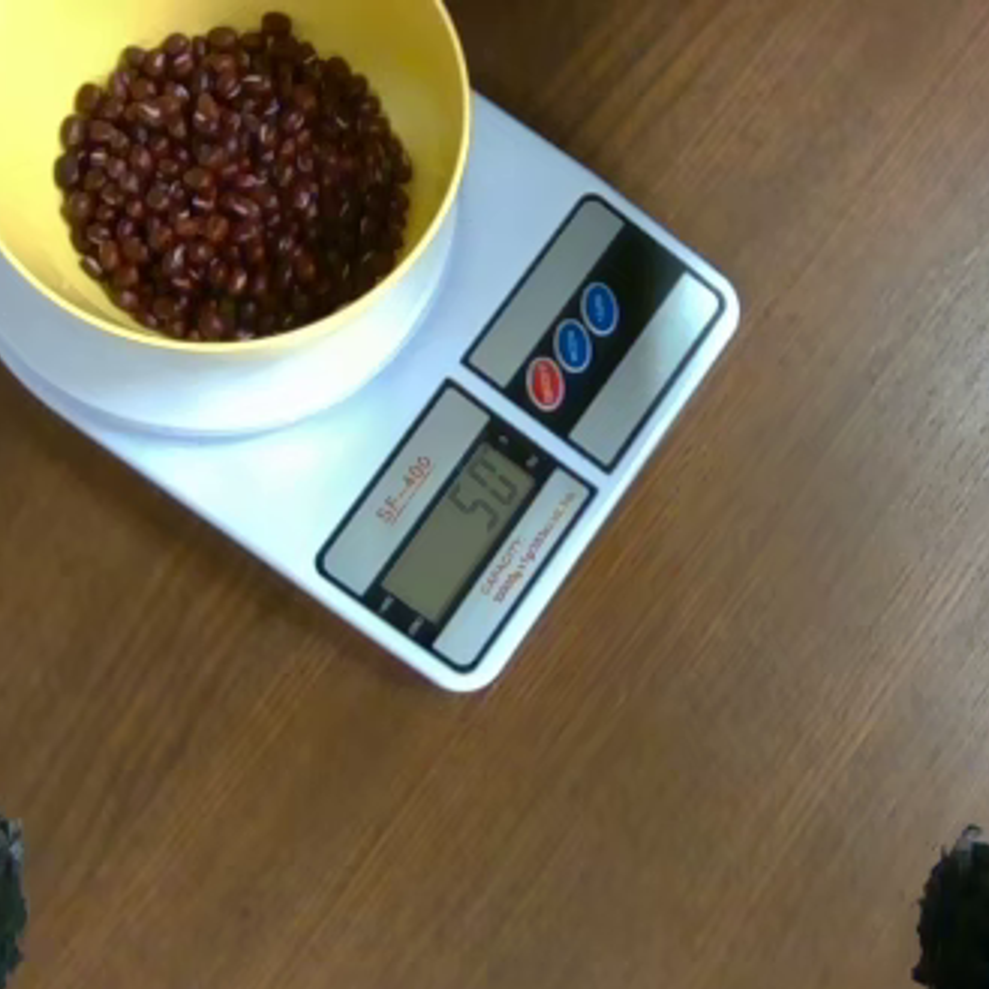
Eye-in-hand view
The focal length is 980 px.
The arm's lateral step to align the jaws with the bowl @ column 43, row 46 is 0.11 metres left.
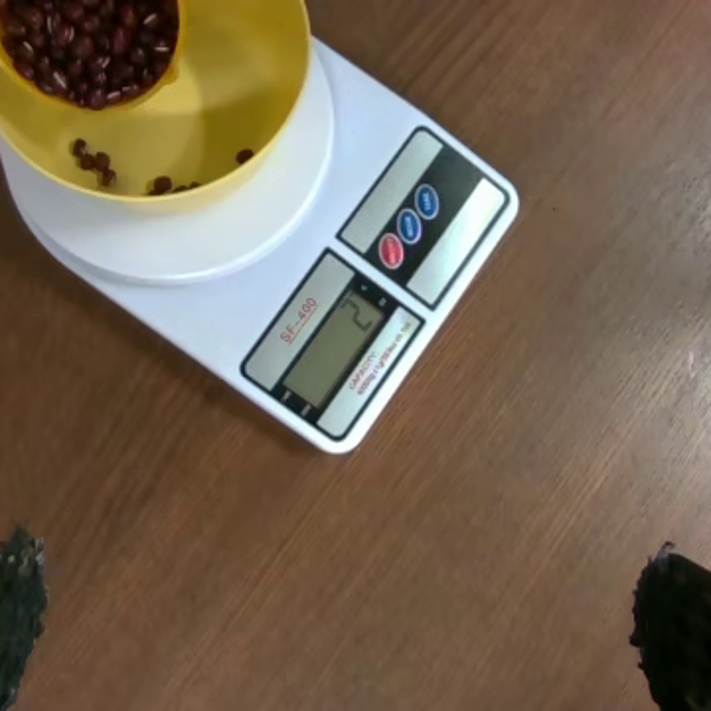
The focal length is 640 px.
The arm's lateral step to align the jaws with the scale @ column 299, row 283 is 0.02 metres left.
